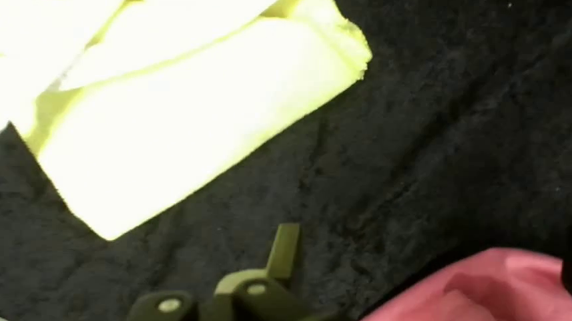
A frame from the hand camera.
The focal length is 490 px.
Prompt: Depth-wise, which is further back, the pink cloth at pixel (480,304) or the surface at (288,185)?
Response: the surface at (288,185)

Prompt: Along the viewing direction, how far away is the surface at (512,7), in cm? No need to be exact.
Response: 22 centimeters

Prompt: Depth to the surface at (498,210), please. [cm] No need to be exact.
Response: 25 centimeters

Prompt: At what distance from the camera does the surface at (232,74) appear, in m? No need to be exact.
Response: 0.21 meters

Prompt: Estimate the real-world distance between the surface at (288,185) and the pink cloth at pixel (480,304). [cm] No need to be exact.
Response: 12 centimeters

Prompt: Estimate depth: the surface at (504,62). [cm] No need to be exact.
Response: 23 centimeters

